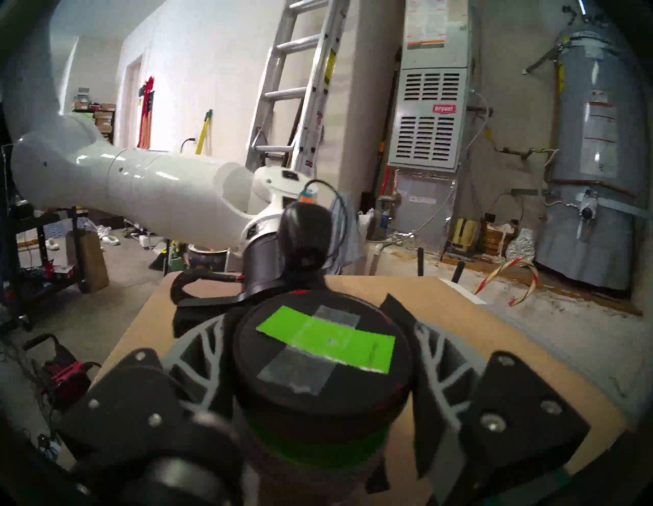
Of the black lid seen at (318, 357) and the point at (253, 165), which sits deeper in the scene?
The point at (253, 165).
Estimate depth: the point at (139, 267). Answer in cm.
220.3 centimetres.
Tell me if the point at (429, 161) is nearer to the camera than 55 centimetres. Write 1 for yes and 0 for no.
0
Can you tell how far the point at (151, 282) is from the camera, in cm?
196.2 centimetres.
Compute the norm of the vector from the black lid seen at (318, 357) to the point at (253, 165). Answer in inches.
59.4 inches.
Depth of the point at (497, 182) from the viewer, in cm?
159.6 centimetres.
